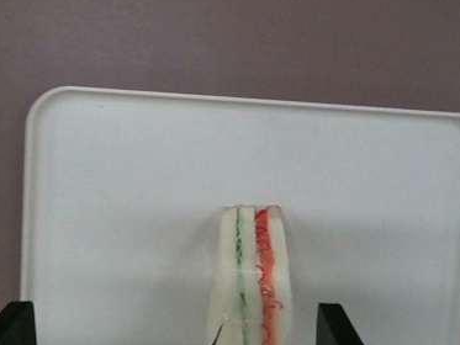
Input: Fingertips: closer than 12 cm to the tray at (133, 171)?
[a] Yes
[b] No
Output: b
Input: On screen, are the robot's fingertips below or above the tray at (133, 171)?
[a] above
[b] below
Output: b
